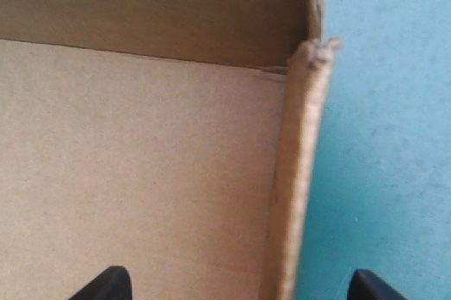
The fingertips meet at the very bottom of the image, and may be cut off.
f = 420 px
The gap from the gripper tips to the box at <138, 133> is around 108 millimetres.
